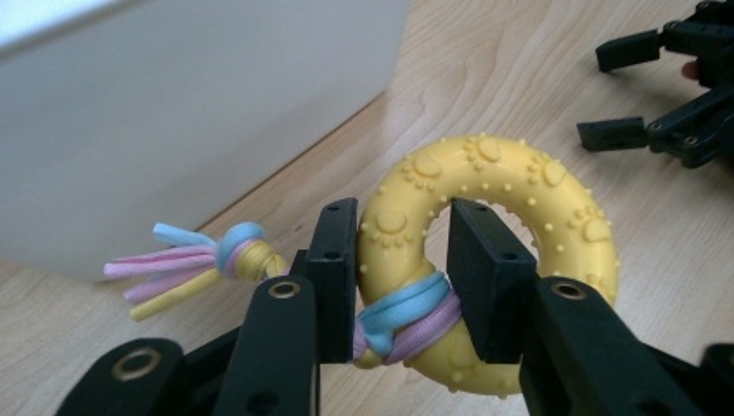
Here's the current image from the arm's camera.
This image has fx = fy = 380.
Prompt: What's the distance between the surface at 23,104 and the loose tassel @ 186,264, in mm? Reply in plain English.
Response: The straight-line distance between the surface at 23,104 and the loose tassel @ 186,264 is 61mm.

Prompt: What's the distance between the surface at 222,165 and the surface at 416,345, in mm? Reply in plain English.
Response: The straight-line distance between the surface at 222,165 and the surface at 416,345 is 141mm.

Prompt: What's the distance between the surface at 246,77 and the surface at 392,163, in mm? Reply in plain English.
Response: The straight-line distance between the surface at 246,77 and the surface at 392,163 is 125mm.

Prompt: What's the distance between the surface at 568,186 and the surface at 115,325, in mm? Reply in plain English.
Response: The straight-line distance between the surface at 568,186 and the surface at 115,325 is 226mm.

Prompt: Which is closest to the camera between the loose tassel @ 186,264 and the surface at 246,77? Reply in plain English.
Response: The nearer to the camera, of the loose tassel @ 186,264 and the surface at 246,77, is the loose tassel @ 186,264.

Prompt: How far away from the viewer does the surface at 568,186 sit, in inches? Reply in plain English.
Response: The surface at 568,186 has a depth from the camera of 3.6in.

